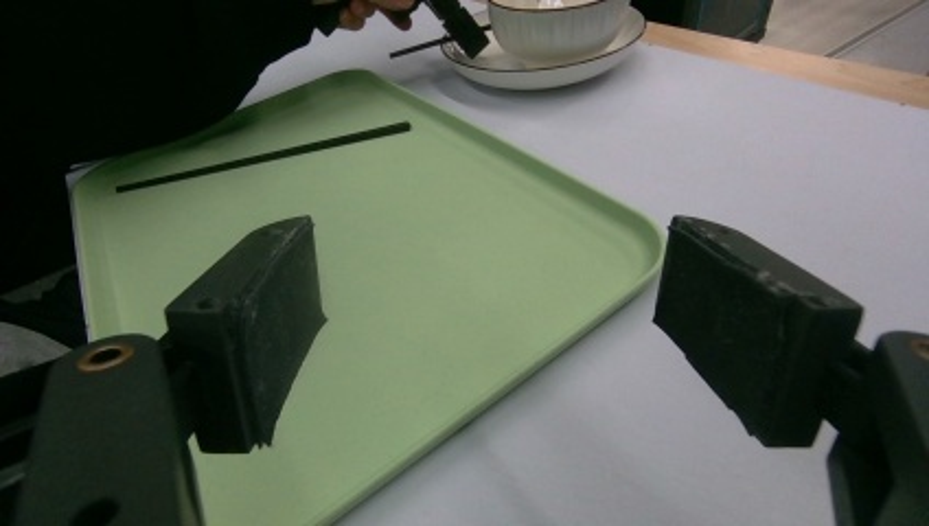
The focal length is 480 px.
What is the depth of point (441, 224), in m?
0.288
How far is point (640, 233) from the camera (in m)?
0.252
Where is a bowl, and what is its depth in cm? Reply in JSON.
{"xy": [546, 29], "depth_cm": 36.0}
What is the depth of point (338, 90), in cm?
45.7
